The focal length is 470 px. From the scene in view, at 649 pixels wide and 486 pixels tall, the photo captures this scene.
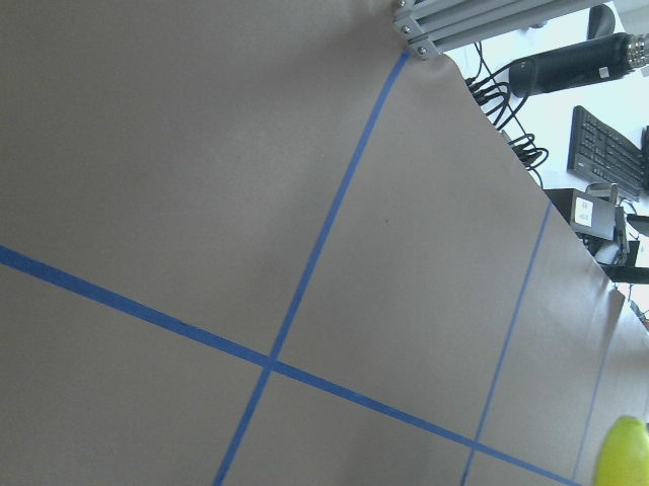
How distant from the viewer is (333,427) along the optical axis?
479 millimetres

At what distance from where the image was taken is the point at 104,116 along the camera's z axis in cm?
32.4

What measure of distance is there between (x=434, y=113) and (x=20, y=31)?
0.414m

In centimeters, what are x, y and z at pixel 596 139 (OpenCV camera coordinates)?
(63.4, -24.7, 109.4)

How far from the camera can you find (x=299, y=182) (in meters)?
0.435

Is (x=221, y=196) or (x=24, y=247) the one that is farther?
(x=221, y=196)

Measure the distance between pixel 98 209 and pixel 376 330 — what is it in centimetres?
30.7

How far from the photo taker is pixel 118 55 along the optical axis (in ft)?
1.076

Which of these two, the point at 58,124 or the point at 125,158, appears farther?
the point at 125,158

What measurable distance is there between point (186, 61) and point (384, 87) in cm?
22.1

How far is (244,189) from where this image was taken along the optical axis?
1.307 ft

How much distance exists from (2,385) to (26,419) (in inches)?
1.12

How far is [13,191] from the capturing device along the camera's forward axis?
29.3cm

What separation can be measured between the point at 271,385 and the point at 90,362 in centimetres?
15.8

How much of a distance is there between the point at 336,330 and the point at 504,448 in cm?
41.8

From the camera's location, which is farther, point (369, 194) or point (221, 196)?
point (369, 194)

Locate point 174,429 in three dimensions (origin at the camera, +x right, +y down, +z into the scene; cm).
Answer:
(-11.8, 14.6, 37.0)

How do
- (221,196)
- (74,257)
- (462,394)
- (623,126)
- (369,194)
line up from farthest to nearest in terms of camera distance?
(623,126)
(462,394)
(369,194)
(221,196)
(74,257)

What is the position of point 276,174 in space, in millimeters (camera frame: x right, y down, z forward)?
(-43, -63, 418)

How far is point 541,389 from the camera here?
30.64 inches

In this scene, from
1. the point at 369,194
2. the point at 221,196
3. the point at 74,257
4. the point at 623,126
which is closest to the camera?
the point at 74,257

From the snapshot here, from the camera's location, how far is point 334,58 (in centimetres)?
45.2

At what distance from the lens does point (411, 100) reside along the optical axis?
1.727 feet
